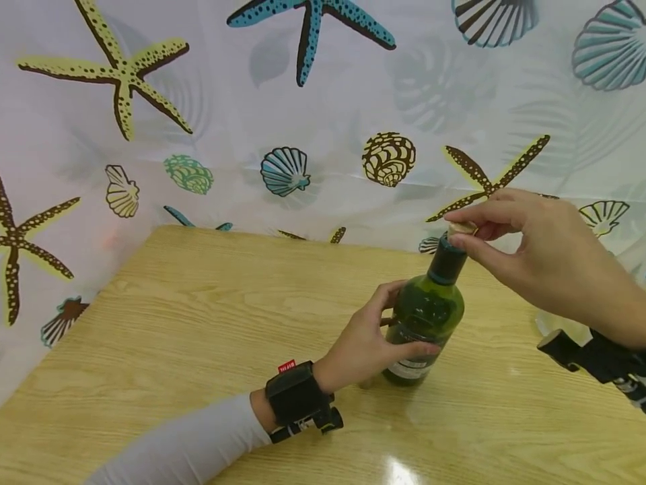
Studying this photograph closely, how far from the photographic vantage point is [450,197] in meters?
0.55

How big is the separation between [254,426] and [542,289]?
299 mm

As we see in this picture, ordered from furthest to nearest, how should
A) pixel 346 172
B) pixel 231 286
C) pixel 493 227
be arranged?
pixel 231 286 → pixel 346 172 → pixel 493 227

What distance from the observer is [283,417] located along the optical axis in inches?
13.54

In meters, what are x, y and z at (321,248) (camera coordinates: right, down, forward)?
(-0.001, 0.013, 0.689)

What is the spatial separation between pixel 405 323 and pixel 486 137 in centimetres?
31.3

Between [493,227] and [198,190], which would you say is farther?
[198,190]

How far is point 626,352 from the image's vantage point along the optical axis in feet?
0.64

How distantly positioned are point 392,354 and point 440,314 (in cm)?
6.8

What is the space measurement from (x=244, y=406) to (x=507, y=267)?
0.29 m

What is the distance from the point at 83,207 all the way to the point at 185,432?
410mm

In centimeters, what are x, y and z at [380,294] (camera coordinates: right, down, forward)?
(6.6, 6.6, 38.4)

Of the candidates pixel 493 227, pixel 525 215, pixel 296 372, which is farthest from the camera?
pixel 296 372

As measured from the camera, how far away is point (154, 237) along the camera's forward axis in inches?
27.90

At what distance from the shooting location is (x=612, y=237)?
56.5 cm

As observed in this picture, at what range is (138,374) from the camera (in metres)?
0.49

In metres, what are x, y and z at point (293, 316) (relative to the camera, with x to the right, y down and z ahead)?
(-0.047, 0.136, 0.565)

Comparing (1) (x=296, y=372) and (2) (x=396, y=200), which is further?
(2) (x=396, y=200)

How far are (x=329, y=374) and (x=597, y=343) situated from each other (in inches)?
9.30

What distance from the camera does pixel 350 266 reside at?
0.66 meters

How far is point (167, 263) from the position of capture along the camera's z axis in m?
0.66

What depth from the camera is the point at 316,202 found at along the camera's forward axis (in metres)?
0.62

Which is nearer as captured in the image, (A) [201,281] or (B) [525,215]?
(B) [525,215]
